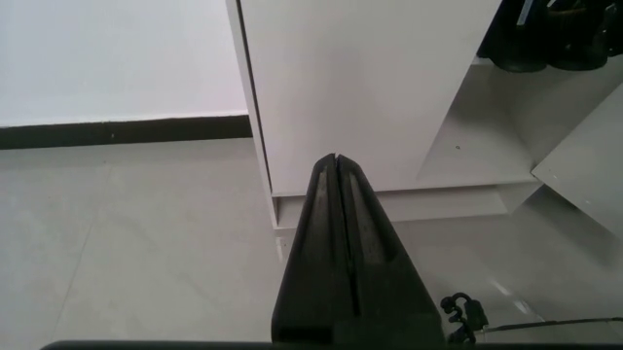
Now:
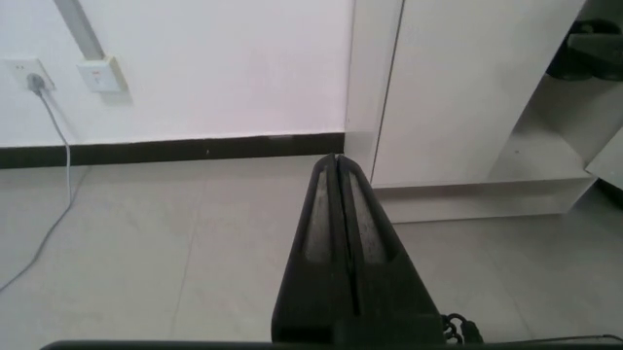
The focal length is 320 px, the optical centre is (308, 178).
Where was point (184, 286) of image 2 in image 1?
[63, 300]
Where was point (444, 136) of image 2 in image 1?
[345, 142]
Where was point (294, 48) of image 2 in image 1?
[182, 14]
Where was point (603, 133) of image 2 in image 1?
[554, 134]
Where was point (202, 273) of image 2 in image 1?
[86, 285]
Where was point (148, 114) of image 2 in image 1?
[23, 94]
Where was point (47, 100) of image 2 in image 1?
out of view
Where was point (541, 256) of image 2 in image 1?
[475, 267]
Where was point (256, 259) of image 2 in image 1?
[149, 268]
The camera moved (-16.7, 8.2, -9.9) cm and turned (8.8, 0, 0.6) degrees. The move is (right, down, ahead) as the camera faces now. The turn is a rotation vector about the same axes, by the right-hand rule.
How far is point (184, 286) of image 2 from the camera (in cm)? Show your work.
Same point in image 1: (63, 300)
Lens distortion: small
Without the rotation = (63, 300) rotated by (-8.8, 0, -0.6) degrees = (46, 363)
Shift in x = 46 - 184 = -138 px
Pixels from centre = 46 - 308 = -262 px
Depth = (focal length * move right - pixels from centre * move ahead) / shift = (320 * (-16.7) - (-262) * (-9.9)) / (-138) = (-5344 - 2593.8) / (-138) = -7937.8 / (-138) = 57.5 cm
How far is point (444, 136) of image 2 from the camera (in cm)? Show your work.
Same point in image 1: (345, 142)
Lens distortion: small
Without the rotation = (345, 142) rotated by (-8.8, 0, -0.6) degrees = (345, 191)
Shift in x = 345 - 444 = -99 px
Pixels from centre = 345 - 308 = 37 px
Depth = (focal length * move right - pixels from centre * move ahead) / shift = (320 * (-16.7) - 37 * (-9.9)) / (-99) = (-5344 - (-366.3)) / (-99) = -4977.7 / (-99) = 50.3 cm
